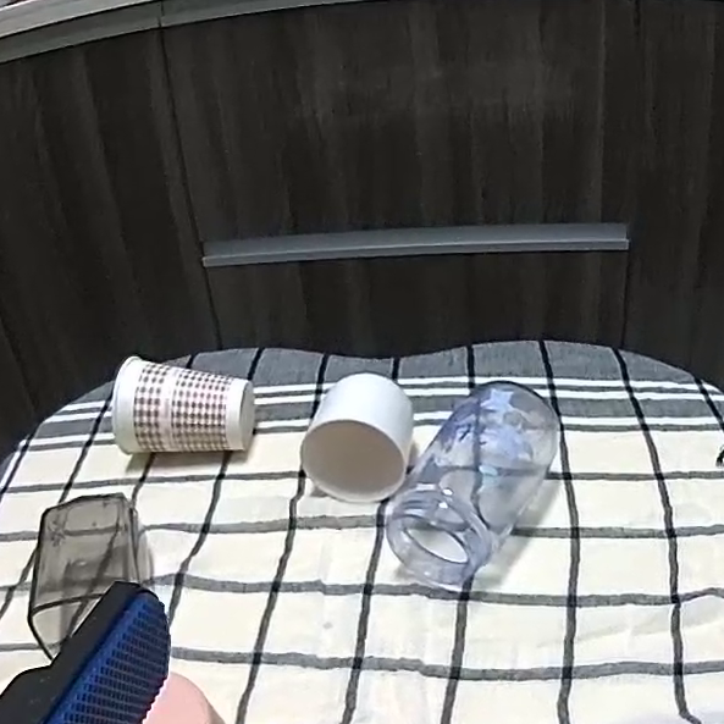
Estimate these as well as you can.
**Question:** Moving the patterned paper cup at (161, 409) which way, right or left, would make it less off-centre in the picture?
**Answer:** Right

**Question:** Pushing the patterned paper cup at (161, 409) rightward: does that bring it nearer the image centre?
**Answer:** Yes

